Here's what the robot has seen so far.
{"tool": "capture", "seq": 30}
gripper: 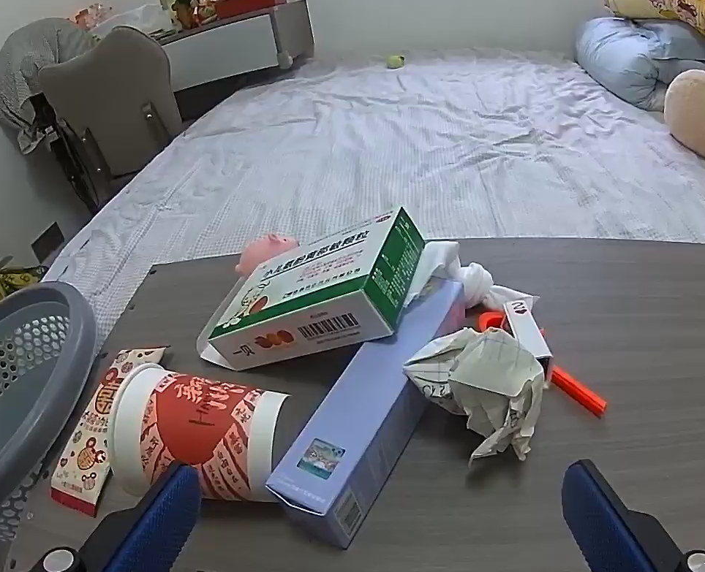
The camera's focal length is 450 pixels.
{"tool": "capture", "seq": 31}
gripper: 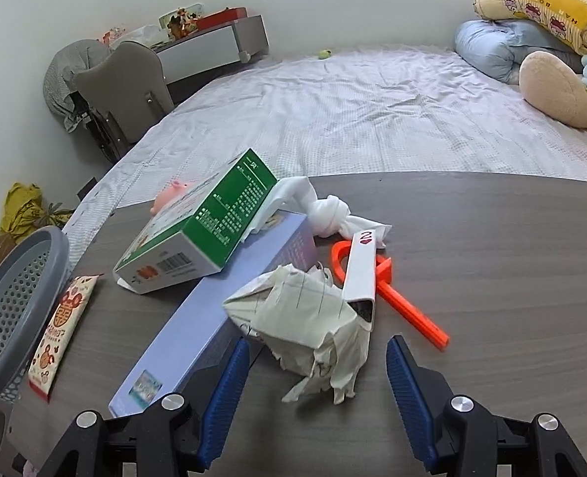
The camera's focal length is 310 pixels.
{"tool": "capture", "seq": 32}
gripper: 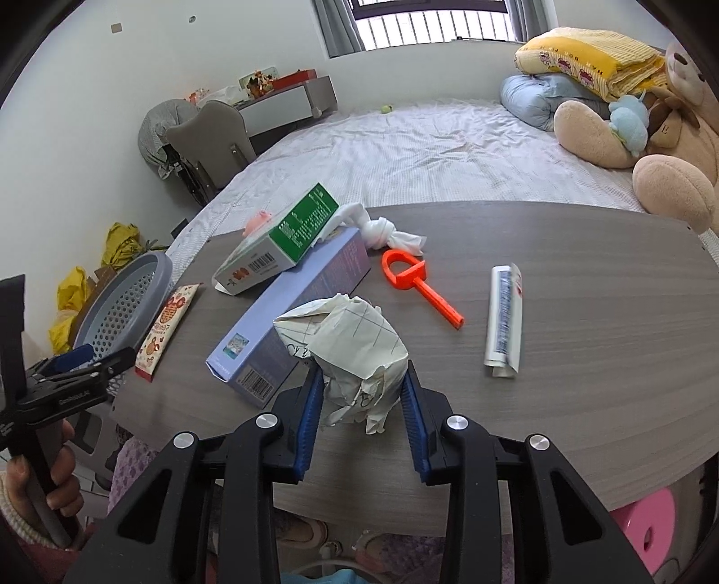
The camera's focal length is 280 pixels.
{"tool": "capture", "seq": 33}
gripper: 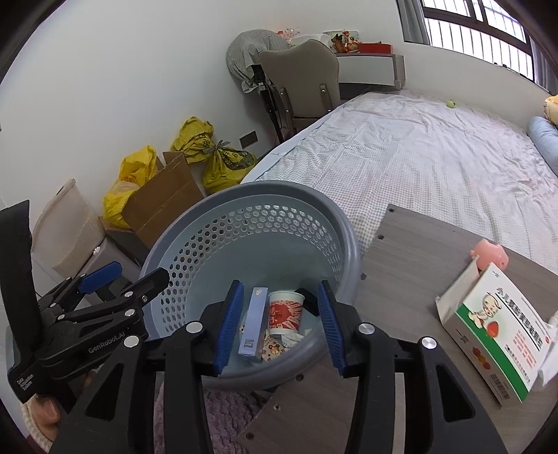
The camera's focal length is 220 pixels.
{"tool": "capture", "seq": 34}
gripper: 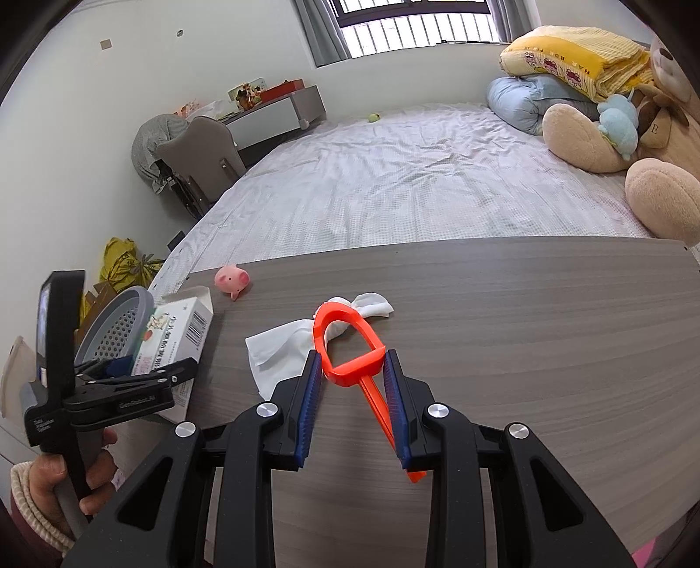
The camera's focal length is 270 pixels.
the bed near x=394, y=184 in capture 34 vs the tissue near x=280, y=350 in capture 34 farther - the bed
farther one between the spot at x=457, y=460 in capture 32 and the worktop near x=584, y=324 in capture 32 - the worktop near x=584, y=324 in capture 32
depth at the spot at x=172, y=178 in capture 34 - 119.9 cm
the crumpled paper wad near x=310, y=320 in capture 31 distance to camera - 10.8 cm
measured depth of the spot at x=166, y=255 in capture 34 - 143.6 cm
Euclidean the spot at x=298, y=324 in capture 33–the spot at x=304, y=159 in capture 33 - 41.0 cm
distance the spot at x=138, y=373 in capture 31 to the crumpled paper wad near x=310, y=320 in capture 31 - 9.3 cm
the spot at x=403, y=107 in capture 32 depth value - 117.6 cm
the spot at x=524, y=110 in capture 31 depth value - 57.2 cm
